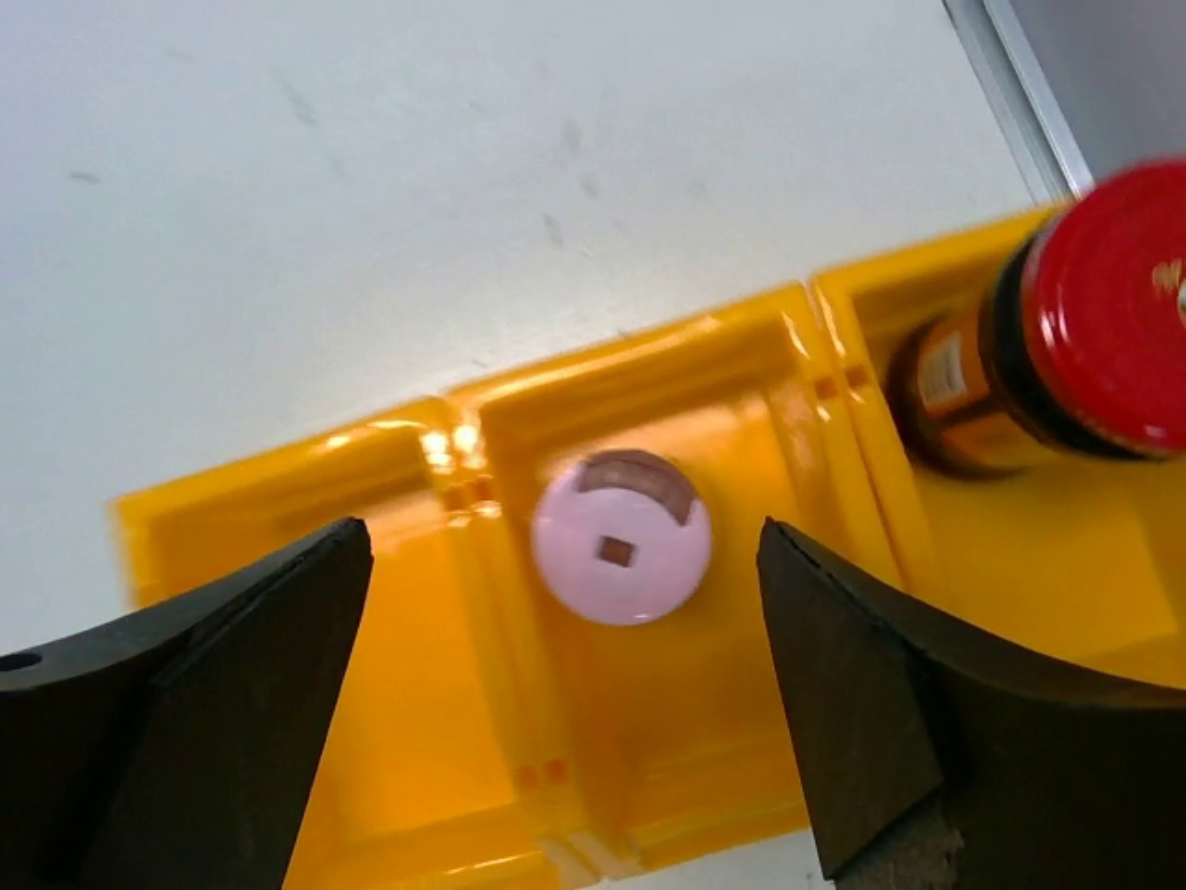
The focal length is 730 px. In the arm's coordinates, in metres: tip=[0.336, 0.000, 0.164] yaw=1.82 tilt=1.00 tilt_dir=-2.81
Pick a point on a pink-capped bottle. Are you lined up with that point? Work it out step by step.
Pink-capped bottle: at (623, 536)
Spot straight below the gripper: (590, 536)
Error right in the picture: about 0.009 m
Error up in the picture: about 0.000 m
Picture right, in the arm's axes = (cos(yaw), sin(yaw)) = (cos(1.82), sin(1.82)) = (-0.247, 0.969)
Picture up, in the arm's axes = (-sin(yaw), cos(yaw)) = (-0.969, -0.247)
Move = error right * picture right + error up * picture up = 0.009 * (-0.247, 0.969) + 0.000 * (-0.969, -0.247) = (-0.002, 0.009) m
Goal = tip + move = (0.336, 0.000) + (-0.002, 0.009) = (0.334, 0.009) m
Length of the move = sqrt((-0.002)^2 + 0.009^2) = 0.009 m
Lined up (within 0.02 m)? 0.009 < 0.02, so yes
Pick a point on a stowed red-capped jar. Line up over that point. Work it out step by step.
Stowed red-capped jar: at (1094, 316)
Spot straight below the gripper: (590, 536)
Error right in the picture: about 0.112 m
Error up in the picture: about 0.048 m
Picture right, in the arm's axes = (cos(yaw), sin(yaw)) = (cos(1.82), sin(1.82)) = (-0.247, 0.969)
Picture up, in the arm's axes = (-sin(yaw), cos(yaw)) = (-0.969, -0.247)
Move = error right * picture right + error up * picture up = 0.112 * (-0.247, 0.969) + 0.048 * (-0.969, -0.247) = (-0.074, 0.097) m
Goal = tip + move = (0.336, 0.000) + (-0.074, 0.097) = (0.262, 0.097) m
Length of the move = sqrt((-0.074)^2 + 0.097^2) = 0.122 m
Already lined up (within 0.02 m)? 0.122 >= 0.02, so no
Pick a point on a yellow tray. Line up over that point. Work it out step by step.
Yellow tray: at (649, 742)
Spot straight below the gripper: (590, 536)
Error right in the picture: about 0.010 m
Error up in the picture: about -0.081 m
Picture right, in the arm's axes = (cos(yaw), sin(yaw)) = (cos(1.82), sin(1.82)) = (-0.247, 0.969)
Picture up, in the arm's axes = (-sin(yaw), cos(yaw)) = (-0.969, -0.247)
Move = error right * picture right + error up * picture up = 0.010 * (-0.247, 0.969) + (-0.081) * (-0.969, -0.247) = (0.076, 0.030) m
Goal = tip + move = (0.336, 0.000) + (0.076, 0.030) = (0.412, 0.030) m
Length of the move = sqrt(0.076^2 + 0.030^2) = 0.082 m
Already lined up (within 0.02 m)? 0.082 >= 0.02, so no
